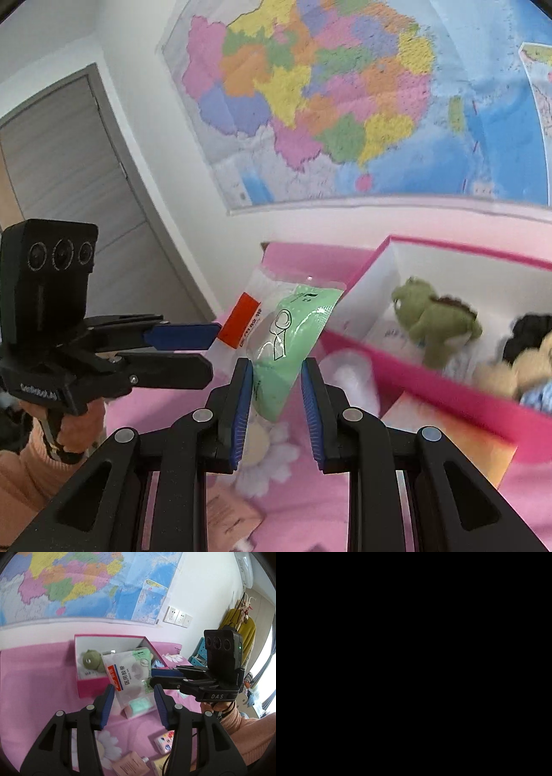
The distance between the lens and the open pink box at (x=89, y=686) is 23.3 centimetres.
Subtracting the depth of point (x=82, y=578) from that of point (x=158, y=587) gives 13.5 centimetres.
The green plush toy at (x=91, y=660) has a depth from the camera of 30.8 centimetres.
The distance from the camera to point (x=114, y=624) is 39.6 centimetres.
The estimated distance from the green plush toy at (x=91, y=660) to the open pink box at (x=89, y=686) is 10.0 centimetres.
